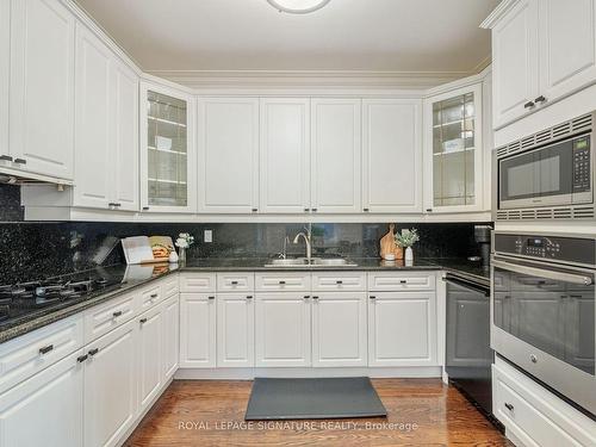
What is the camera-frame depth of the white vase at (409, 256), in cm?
305.3
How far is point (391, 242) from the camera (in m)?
3.176
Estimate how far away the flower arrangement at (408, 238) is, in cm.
306.2
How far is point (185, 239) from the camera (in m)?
3.094
